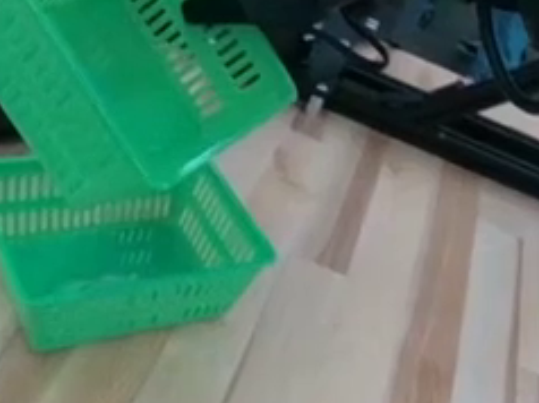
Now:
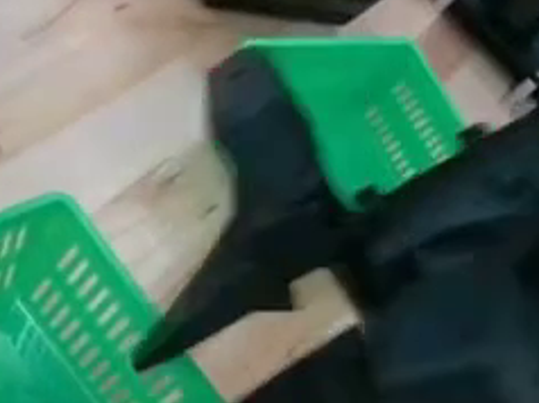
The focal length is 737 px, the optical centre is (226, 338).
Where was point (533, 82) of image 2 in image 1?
[319, 97]
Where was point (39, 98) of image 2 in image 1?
out of view
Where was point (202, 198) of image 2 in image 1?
out of view
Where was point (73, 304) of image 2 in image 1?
out of view
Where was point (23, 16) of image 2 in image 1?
out of view
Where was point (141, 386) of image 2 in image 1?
out of view
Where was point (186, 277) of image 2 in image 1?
out of view
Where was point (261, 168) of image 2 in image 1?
moved
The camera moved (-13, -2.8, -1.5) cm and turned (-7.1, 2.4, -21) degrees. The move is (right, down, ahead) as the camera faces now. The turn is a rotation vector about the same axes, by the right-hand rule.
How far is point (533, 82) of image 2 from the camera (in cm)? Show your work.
In image 1: (319, 97)
Lens distortion: small
Without the rotation = (319, 97) rotated by (7.1, -2.4, 21) degrees = (392, 42)
Shift in x = 392 - 533 = -141 px
Pixels from centre = 392 - 226 = 166 px
Depth = (focal length * move right - pixels from centre * move ahead) / shift = (737 * (-13) - 166 * (-1.5)) / (-141) = (-9581 - (-249)) / (-141) = -9332 / (-141) = 66.2 cm
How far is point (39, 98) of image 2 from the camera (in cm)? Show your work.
In image 1: out of view, so can't triangulate
Depth ≈ 37.6 cm
